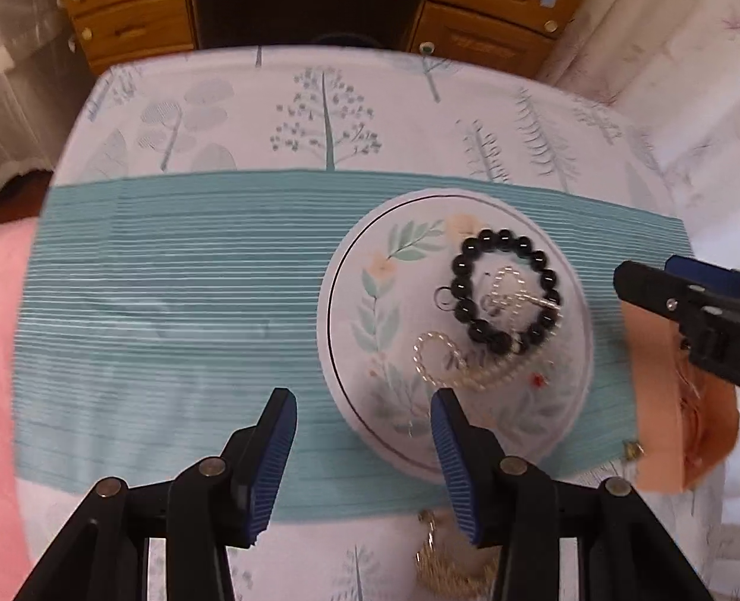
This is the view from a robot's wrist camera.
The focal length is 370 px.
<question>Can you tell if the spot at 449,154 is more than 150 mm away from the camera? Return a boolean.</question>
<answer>True</answer>
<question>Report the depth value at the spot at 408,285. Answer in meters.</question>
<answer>It's 0.230 m away.</answer>
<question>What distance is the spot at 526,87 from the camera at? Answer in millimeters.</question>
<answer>Somewhere near 329 mm.</answer>
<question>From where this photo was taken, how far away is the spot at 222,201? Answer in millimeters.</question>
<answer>Maybe 228 mm.</answer>
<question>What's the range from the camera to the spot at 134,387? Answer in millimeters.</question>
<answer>It's about 182 mm away.</answer>
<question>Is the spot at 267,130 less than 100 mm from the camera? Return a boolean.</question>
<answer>False</answer>
